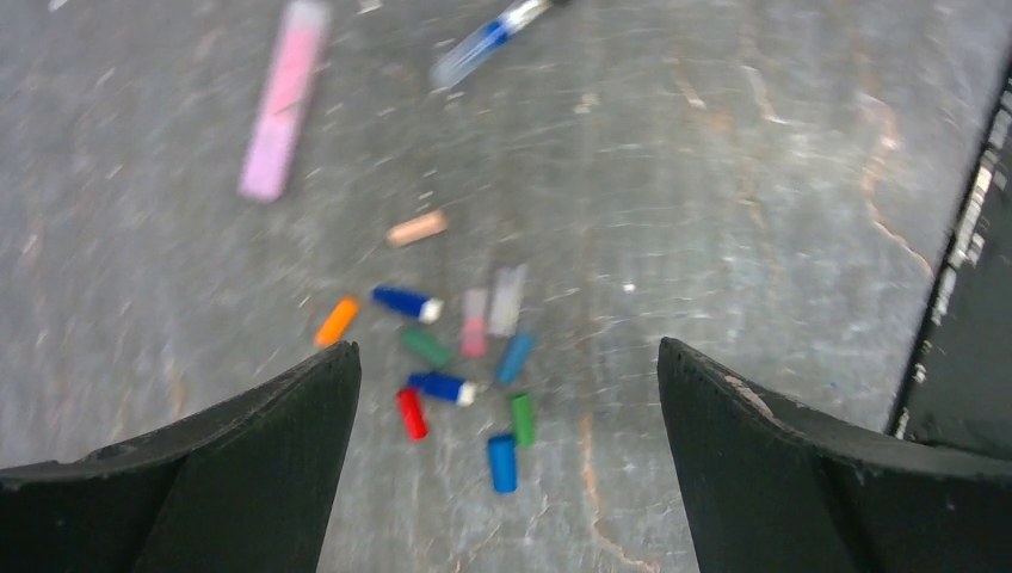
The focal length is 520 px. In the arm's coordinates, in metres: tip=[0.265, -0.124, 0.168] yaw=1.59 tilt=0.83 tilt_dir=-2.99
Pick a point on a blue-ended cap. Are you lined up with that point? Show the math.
Blue-ended cap: pixel (500, 444)
Where the gripper would land if it went straight down: (551, 303)
Gap right in the image ≈ -0.030 m
Gap up in the image ≈ -0.082 m
Image right, in the arm's axes = (cos(yaw), sin(yaw)) = (cos(1.59), sin(1.59)) = (-0.019, 1.000)
Image up, in the arm's axes = (-sin(yaw), cos(yaw)) = (-1.000, -0.019)
Move = gap right × image right + gap up × image up = -0.030 × (-0.019, 1.000) + (-0.082) × (-1.000, -0.019) = (0.083, -0.028) m
New position = tip + move = (0.265, -0.124) + (0.083, -0.028) = (0.348, -0.152) m
Length of the move = √(0.083² + (-0.028)²) = 0.088 m
Lined up (within 0.02 m)? 0.088 ≥ 0.02, so no
